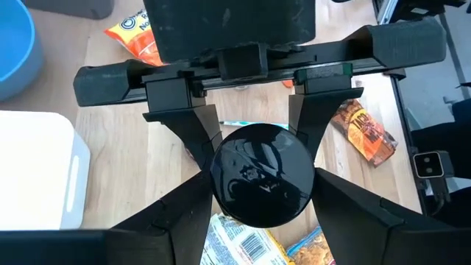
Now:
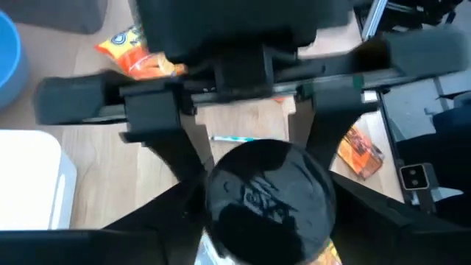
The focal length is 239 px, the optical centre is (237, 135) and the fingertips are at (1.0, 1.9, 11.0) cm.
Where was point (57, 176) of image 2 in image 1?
[71, 158]
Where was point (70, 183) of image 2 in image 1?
[83, 165]
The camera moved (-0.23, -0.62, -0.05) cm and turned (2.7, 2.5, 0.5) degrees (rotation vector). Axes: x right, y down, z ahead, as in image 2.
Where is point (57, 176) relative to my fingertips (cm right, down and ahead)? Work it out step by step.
Match in image 1: (71, 158)
Lens distortion: small
Corrected for the turn = (71, 158) rotated by (-2.7, -2.5, -0.5) degrees = (54, 172)
Parallax in y = 172 - 176 = -4 px, too small to triangulate
Depth ≈ 23.0 cm
Right of the camera ≈ -17.5 cm
Down from the camera ≈ 4.0 cm
From the fingertips = (right, down, depth) - fingertips = (-17.5, 4.0, 23.0) - (1.0, 1.9, 11.0) = (-18.5, 2.1, 12.0) cm
Between the fingers? no
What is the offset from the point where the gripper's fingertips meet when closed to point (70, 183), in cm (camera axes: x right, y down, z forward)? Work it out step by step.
Match in image 1: (83, 165)
Lens distortion: small
Corrected for the turn = (83, 165) rotated by (-2.7, -2.5, -0.5) degrees = (67, 179)
Parallax in y = 179 - 183 = -4 px, too small to triangulate
Depth ≈ 27.3 cm
Right of the camera ≈ -19.3 cm
Down from the camera ≈ 5.6 cm
From the fingertips = (right, down, depth) - fingertips = (-19.3, 5.6, 27.3) - (1.0, 1.9, 11.0) = (-20.3, 3.7, 16.3) cm
Between the fingers? no
